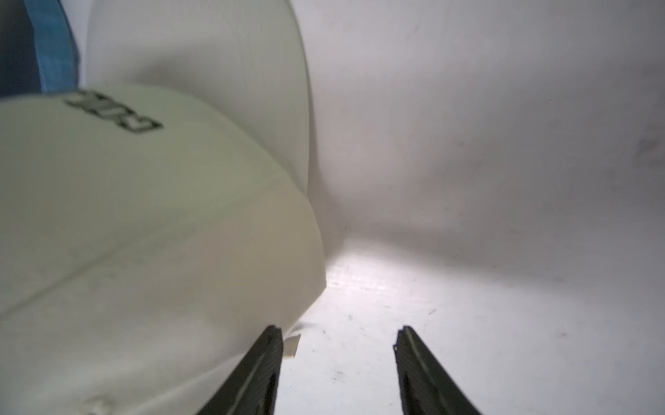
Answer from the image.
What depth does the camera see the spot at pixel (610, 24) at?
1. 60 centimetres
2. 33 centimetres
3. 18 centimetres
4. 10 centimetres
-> 4.
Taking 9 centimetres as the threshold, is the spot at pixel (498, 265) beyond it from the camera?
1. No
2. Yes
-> 2.
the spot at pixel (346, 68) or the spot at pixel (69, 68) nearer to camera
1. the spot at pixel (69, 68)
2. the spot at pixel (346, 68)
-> 2.
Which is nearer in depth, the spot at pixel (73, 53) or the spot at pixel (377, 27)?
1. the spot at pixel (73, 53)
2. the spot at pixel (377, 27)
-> 2.
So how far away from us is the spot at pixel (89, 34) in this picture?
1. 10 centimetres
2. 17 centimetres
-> 2.
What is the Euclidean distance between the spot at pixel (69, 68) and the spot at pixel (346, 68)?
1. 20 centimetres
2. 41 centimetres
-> 1.
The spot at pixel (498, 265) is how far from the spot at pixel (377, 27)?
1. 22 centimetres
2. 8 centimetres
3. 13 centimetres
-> 3.
